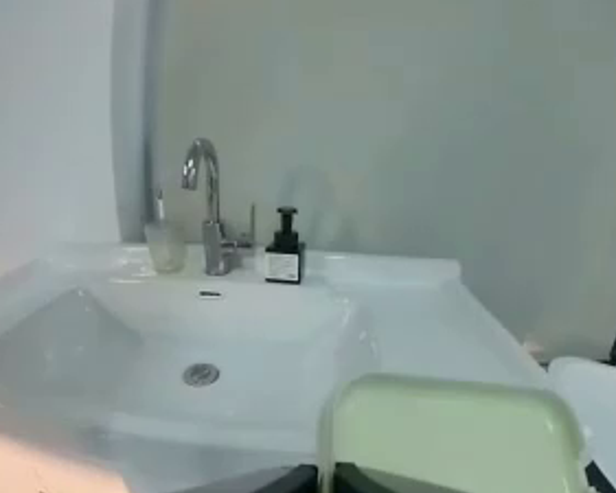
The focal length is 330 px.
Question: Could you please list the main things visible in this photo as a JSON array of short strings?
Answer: ["white sink", "chrome faucet", "black pump bottle", "translucent cup", "drain", "pale green rounded rectangular object", "wall"]

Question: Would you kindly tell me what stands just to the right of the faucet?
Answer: A black bottle with a white label

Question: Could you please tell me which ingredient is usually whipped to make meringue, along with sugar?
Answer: Egg whites

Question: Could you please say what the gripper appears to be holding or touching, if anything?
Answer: A pale green, rounded rectangular object

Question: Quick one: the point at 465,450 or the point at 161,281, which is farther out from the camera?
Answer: point at 161,281

